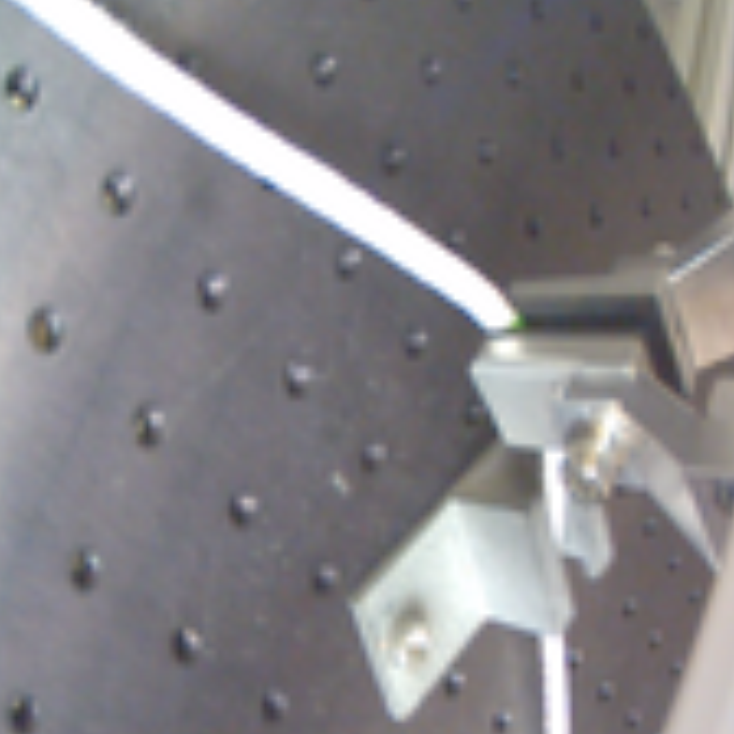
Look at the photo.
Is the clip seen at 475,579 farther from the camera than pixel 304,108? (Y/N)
Y
